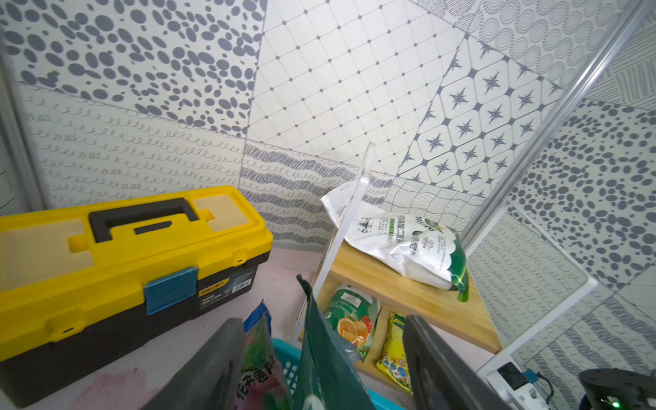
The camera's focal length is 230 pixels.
what's the forward distance to the white-and-green bag at pixel (400, 241) from the fingertips along the tool axis
A) 26.1 centimetres
B) 16.8 centimetres
=> A
How far apart sideways are the gripper tips and the white-and-green bag at pixel (400, 241), and in what direction?
A) 13.2 centimetres to the right
B) 13.2 centimetres to the left
=> A
